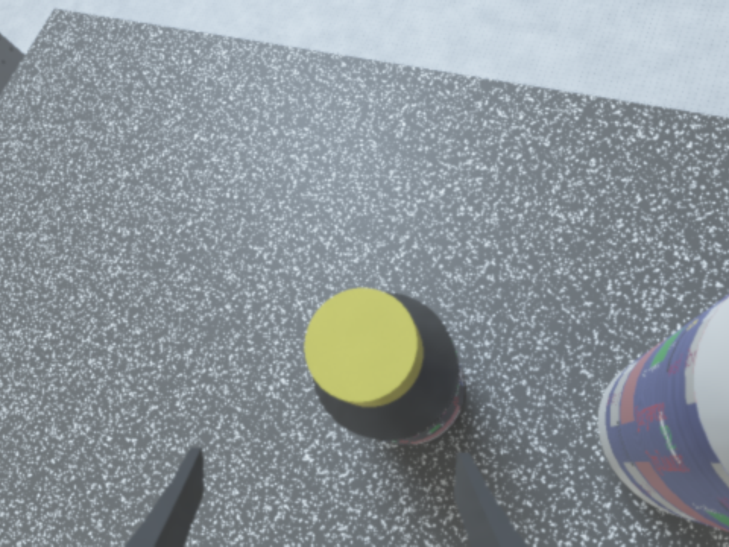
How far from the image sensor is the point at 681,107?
1.124 metres

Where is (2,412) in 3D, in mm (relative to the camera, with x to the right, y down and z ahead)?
(-195, 75, 269)

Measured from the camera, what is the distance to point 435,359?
0.497ft

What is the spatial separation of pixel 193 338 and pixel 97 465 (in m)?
0.076

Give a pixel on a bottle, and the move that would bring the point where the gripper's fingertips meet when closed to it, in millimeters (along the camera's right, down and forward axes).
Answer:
(385, 366), offset (13, -21, 16)

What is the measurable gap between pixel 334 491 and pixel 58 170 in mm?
257

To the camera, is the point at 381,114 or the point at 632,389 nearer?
the point at 632,389

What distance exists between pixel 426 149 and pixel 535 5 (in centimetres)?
122.9

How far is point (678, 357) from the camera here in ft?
0.408

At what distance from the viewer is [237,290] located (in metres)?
0.261

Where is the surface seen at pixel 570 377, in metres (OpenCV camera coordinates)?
(0.081, 0.041, 0.216)

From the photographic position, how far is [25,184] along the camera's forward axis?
0.320 meters

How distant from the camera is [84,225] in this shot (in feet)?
0.977

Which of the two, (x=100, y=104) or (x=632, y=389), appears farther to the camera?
(x=100, y=104)

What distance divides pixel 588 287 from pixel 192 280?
0.188 meters

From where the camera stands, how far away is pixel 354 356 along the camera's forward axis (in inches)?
5.37

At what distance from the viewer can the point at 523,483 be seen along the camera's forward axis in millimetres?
207

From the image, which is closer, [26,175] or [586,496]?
[586,496]
